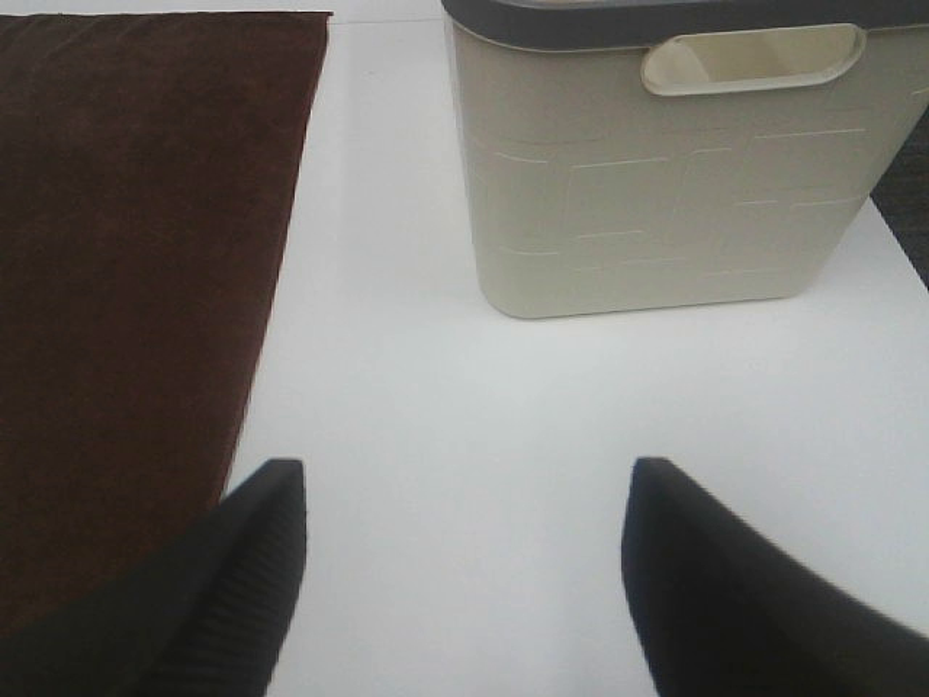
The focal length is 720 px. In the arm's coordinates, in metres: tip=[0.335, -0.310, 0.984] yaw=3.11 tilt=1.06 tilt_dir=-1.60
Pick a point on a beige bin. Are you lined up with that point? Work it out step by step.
Beige bin: at (665, 156)
Going straight down, the gripper lands: below the image
Error right in the image ≈ 0.095 m
Error up in the image ≈ 0.216 m
Image right, in the arm's axes = (cos(yaw), sin(yaw)) = (cos(3.11), sin(3.11)) = (-1.000, 0.032)
Image up, in the arm's axes = (-sin(yaw), cos(yaw)) = (-0.032, -1.000)
Move = error right × image right + error up × image up = 0.095 × (-1.000, 0.032) + 0.216 × (-0.032, -1.000) = (-0.102, -0.213) m
Target = tip + move = (0.335, -0.310) + (-0.102, -0.213) = (0.233, -0.523) m
Length of the move = √((-0.102)² + (-0.213)²) = 0.236 m
Lined up (within 0.02 m)? 0.236 ≥ 0.02, so no
